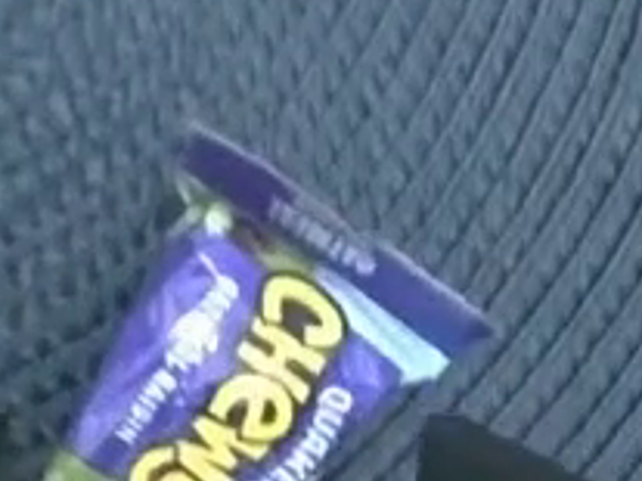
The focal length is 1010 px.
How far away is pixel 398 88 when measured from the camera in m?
0.141

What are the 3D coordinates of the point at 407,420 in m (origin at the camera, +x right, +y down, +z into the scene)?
(0.011, 0.024, 0.138)

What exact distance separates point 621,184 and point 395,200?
0.106 feet

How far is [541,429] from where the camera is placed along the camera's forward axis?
0.470 feet

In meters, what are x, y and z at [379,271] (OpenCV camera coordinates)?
(0.006, 0.004, 0.124)

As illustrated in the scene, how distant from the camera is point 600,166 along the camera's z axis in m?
0.149

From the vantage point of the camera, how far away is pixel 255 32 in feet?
0.444

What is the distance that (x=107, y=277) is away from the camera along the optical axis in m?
0.127

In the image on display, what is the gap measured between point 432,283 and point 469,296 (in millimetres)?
13

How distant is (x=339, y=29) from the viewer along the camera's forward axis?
0.139 m

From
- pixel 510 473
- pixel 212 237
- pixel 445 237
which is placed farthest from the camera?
pixel 445 237

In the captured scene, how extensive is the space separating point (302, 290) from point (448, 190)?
3.3 cm

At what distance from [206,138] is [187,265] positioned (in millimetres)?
23

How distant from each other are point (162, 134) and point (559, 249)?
0.186 ft

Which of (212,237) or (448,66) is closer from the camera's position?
(212,237)

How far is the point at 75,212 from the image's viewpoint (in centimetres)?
12.7

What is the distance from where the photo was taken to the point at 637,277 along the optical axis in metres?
0.149

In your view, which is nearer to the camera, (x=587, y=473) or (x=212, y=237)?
(x=212, y=237)

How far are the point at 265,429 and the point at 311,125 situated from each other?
4.3cm

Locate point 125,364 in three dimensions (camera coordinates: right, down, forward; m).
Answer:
(-0.022, 0.014, 0.114)

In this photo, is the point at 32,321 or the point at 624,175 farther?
the point at 624,175

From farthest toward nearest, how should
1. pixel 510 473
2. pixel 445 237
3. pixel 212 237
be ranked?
pixel 445 237 → pixel 212 237 → pixel 510 473

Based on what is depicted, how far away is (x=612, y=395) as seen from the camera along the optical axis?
14.7 cm
